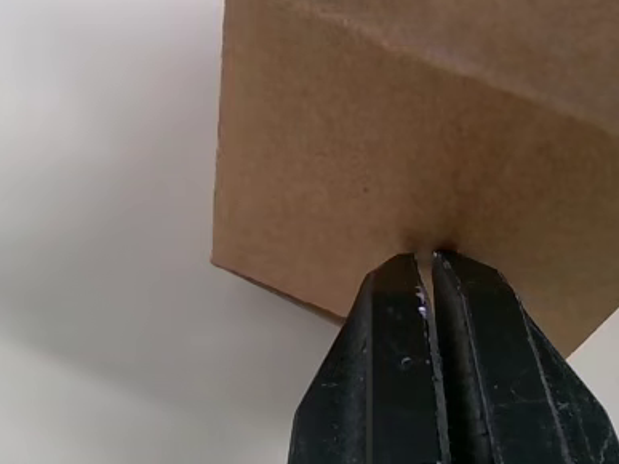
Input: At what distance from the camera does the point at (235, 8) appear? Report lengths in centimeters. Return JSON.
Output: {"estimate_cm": 8.0}
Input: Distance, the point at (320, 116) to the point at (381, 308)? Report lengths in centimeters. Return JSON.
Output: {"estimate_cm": 2.8}
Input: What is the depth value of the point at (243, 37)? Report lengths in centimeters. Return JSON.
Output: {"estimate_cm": 8.3}
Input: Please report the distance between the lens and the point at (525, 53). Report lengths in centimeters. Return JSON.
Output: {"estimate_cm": 7.5}
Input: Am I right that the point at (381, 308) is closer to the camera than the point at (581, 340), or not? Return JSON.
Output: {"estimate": true}
